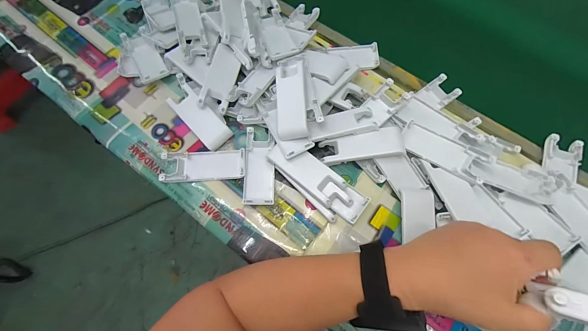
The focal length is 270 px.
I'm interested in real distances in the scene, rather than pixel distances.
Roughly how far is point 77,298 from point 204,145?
3.904 ft

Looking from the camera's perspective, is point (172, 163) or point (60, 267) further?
point (60, 267)

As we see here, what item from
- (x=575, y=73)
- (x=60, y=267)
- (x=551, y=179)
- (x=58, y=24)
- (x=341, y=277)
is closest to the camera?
(x=341, y=277)

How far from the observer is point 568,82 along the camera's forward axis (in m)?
0.512

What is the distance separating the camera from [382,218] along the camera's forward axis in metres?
0.339

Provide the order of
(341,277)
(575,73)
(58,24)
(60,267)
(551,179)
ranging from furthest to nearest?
(60,267)
(575,73)
(58,24)
(551,179)
(341,277)

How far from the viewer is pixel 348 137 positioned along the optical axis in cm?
34.1

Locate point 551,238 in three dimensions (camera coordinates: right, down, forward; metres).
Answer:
(0.299, 0.085, 0.311)

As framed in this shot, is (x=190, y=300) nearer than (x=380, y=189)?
Yes

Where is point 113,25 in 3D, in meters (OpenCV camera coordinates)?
(-0.293, -0.227, 0.436)

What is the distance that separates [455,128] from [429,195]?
0.098m

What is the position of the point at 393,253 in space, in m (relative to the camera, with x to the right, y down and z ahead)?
(0.089, 0.078, 0.239)

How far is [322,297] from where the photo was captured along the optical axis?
0.239 meters

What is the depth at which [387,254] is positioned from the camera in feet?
0.786

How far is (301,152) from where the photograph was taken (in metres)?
0.330

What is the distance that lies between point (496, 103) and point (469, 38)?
151 millimetres

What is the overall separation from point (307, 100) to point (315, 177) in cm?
10.0

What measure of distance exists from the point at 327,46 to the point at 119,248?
3.516 feet

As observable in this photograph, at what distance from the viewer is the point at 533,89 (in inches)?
21.42

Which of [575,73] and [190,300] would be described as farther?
[575,73]

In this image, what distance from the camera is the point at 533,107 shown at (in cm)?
55.1

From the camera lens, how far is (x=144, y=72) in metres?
0.387

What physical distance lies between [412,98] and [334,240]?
0.222 m
